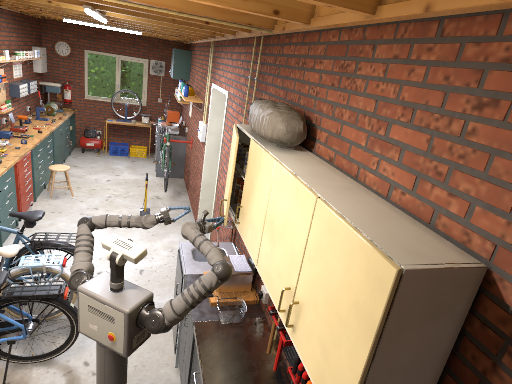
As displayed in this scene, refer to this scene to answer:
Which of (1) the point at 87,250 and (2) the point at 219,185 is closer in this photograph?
(1) the point at 87,250

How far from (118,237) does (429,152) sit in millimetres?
1359

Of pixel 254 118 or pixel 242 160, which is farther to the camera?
pixel 242 160

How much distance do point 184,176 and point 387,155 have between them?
617.6 cm

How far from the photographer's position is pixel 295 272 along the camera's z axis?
1.24m

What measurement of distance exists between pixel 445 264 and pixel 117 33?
8264 millimetres

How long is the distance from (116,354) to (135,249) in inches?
21.77

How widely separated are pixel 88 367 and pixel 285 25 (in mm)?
2847

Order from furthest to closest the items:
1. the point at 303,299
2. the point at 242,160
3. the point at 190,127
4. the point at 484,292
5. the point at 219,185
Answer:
the point at 190,127 → the point at 219,185 → the point at 242,160 → the point at 303,299 → the point at 484,292

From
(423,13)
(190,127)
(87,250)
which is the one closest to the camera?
(423,13)

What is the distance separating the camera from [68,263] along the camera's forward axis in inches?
154.65

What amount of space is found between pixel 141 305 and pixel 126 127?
7.34 m

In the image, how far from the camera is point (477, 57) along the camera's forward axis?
0.89 metres

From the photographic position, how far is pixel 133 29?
5296 millimetres

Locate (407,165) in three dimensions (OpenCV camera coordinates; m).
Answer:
(0.480, -0.084, 1.107)

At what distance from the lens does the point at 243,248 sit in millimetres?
2814

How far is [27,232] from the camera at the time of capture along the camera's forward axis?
4.39m

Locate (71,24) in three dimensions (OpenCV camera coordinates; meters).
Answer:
(-3.790, -3.440, 7.178)

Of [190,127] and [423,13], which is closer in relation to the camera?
[423,13]

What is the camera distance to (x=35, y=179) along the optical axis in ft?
16.80

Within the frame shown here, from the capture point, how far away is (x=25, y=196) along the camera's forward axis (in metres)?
4.69

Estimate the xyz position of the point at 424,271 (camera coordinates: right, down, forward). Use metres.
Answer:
(0.374, 0.177, 0.776)

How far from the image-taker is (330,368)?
993 millimetres
